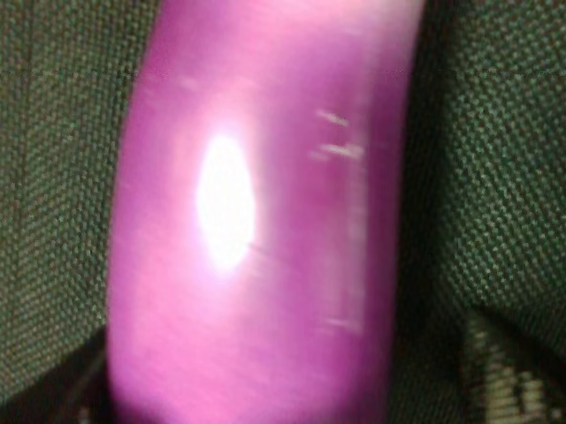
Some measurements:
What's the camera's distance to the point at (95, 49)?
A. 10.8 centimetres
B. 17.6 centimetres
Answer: A
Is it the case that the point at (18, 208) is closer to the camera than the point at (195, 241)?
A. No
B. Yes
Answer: A
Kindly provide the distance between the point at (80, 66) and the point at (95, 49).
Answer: 0.5 centimetres
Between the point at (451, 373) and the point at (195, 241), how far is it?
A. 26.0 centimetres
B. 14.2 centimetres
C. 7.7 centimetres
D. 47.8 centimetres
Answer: C
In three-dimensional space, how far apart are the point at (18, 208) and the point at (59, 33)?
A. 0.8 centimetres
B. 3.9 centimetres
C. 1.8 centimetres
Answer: B
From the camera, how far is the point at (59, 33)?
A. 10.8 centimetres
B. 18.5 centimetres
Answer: A
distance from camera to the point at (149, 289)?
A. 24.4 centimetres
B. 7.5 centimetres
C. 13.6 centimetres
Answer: B
